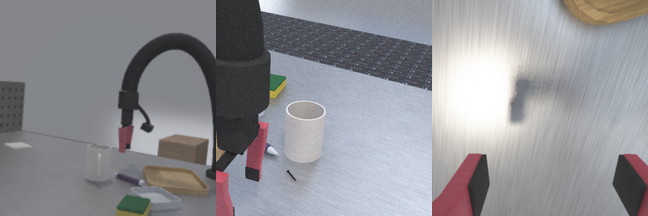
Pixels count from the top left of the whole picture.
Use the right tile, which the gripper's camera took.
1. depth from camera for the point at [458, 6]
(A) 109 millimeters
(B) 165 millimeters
(A)
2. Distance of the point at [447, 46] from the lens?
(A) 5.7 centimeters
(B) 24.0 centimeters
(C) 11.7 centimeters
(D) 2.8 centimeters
(C)
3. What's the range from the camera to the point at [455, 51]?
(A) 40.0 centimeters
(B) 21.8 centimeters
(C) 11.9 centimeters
(C)
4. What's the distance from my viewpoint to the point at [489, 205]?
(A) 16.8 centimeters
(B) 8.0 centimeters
(A)
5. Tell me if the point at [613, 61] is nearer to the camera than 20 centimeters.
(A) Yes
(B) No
(A)
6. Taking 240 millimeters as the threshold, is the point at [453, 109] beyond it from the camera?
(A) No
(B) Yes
(A)
